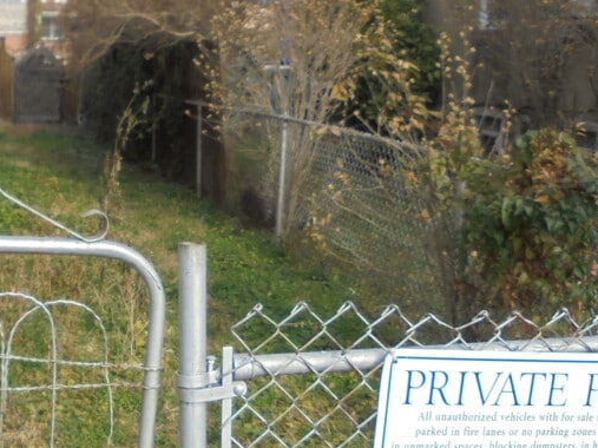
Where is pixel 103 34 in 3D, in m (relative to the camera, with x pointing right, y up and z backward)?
(-2.70, 2.62, -14.70)

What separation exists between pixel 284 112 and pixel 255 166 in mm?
858

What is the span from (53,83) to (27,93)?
2.61 ft

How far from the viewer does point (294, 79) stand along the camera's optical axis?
989 cm

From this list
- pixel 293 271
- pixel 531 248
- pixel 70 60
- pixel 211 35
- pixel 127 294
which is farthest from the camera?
pixel 70 60

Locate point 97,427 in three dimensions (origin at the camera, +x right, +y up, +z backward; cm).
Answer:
(-86, -88, -454)

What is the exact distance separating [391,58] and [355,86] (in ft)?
11.1

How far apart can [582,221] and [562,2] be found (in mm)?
4929

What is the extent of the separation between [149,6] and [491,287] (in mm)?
9362

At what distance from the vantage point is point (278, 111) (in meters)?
9.99

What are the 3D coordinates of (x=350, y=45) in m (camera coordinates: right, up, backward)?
(0.45, 1.59, -9.78)

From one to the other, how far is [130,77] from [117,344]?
10961mm

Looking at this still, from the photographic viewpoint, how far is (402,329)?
20.1 ft

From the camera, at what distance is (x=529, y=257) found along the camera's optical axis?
15.8 ft

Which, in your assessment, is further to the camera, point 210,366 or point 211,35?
point 211,35

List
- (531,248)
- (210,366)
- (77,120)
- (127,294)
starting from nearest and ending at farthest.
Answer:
1. (210,366)
2. (531,248)
3. (127,294)
4. (77,120)

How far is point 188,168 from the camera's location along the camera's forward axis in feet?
46.1

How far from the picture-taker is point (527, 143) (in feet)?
15.6

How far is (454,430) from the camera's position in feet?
6.73

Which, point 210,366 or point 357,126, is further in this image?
point 357,126

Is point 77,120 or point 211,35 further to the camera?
point 77,120

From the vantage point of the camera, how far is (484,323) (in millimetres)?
5199

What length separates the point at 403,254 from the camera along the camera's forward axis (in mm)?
6615
